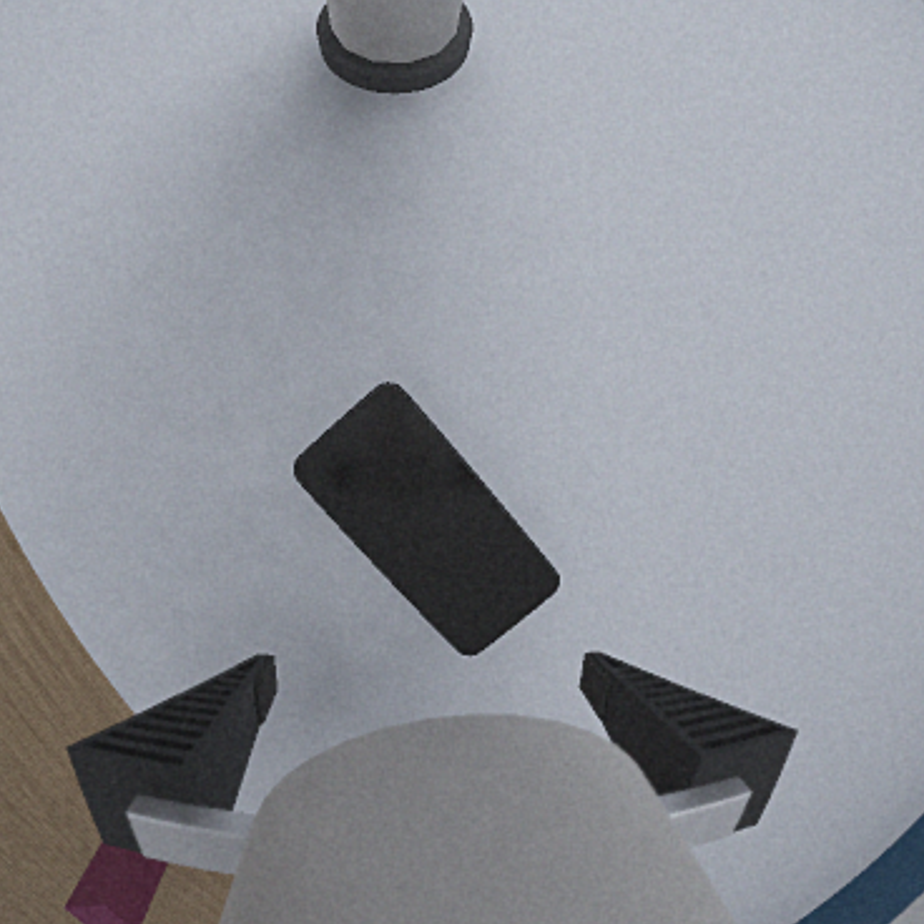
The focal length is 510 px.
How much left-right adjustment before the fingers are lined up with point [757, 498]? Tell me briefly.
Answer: Roughly 22.4 cm right for point [757, 498].
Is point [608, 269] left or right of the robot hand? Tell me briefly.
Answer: Looks like right.
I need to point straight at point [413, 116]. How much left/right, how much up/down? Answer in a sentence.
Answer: Jog 0.0 cm left and 23.8 cm up.
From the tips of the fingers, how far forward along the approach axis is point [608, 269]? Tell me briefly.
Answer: Roughly 14.5 cm ahead of the tips.
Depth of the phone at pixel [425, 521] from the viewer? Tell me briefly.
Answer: Roughly 26.6 cm.
